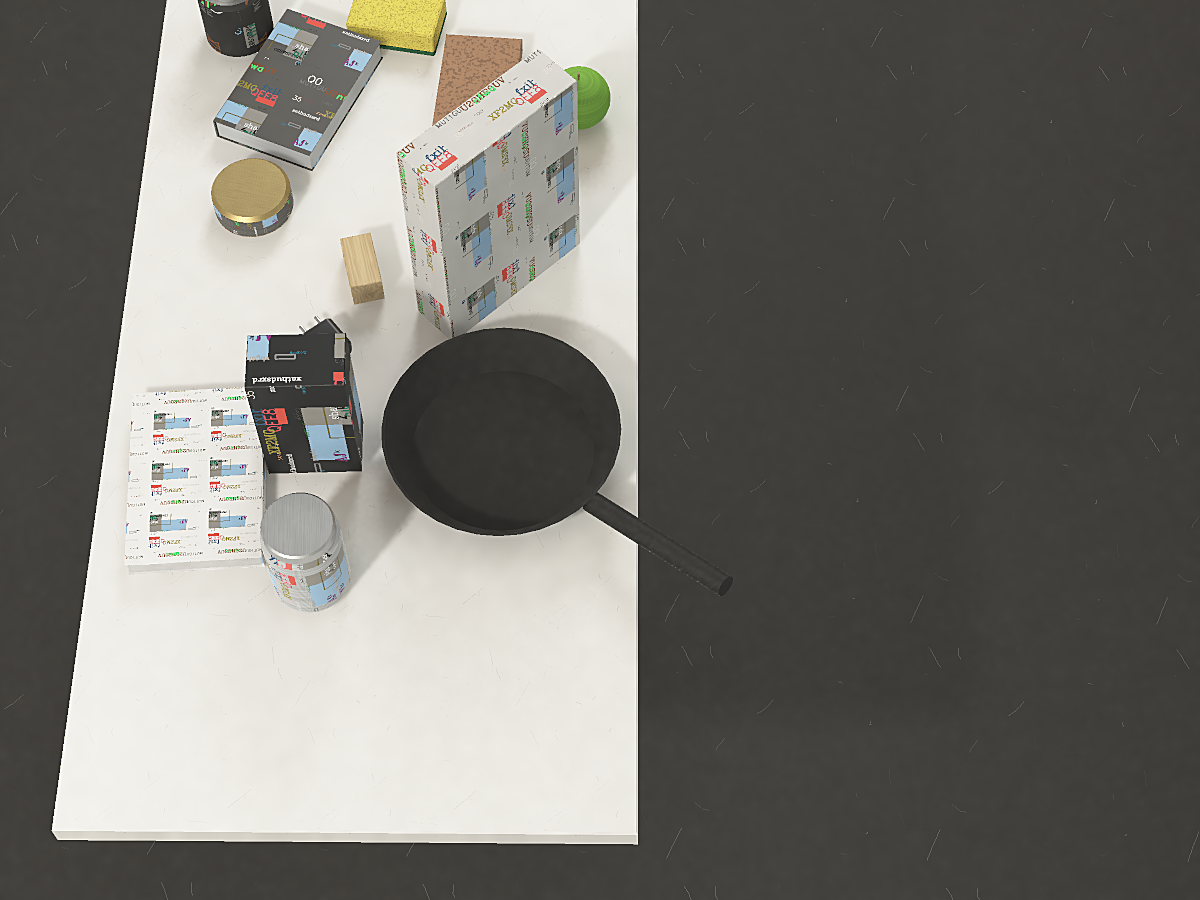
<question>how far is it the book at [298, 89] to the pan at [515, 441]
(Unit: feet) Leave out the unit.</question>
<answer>1.6</answer>
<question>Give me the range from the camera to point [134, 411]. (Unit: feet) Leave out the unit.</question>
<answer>7.2</answer>
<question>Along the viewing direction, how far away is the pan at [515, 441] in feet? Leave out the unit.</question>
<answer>7.2</answer>
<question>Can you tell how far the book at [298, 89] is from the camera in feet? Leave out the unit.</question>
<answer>7.8</answer>
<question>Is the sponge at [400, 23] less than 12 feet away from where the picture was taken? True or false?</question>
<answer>True.</answer>
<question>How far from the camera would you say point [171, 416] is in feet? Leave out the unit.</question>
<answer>7.2</answer>
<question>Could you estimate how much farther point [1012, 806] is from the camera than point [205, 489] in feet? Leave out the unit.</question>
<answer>1.6</answer>
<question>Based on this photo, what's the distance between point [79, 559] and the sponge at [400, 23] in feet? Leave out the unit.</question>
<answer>2.8</answer>
